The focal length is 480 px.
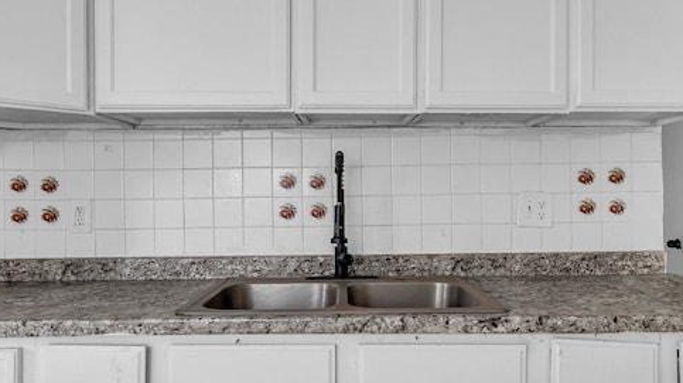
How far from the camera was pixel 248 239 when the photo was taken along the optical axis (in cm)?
176

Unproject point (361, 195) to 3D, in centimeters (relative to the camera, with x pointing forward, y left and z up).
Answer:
(177, -7, -2)

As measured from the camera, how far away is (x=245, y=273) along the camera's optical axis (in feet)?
5.70

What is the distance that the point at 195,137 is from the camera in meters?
1.76

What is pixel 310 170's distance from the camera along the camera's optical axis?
177 centimetres

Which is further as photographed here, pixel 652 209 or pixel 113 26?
pixel 652 209

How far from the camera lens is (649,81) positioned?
1.46 metres

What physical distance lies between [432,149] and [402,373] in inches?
34.1

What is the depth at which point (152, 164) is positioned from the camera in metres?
1.75

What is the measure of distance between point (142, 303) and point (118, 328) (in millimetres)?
184

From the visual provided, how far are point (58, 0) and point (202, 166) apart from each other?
0.66 metres

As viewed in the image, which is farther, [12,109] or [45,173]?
[45,173]

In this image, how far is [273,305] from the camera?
65.6 inches

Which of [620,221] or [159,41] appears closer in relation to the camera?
[159,41]

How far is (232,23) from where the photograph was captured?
56.3 inches

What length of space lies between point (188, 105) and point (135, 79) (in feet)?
0.57

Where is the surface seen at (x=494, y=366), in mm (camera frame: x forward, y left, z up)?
(1168, -370, -426)

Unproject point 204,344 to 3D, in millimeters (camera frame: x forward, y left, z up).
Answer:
(1175, 333, -371)

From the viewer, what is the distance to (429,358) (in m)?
1.17

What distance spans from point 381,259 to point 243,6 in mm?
954

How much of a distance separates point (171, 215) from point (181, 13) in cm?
71
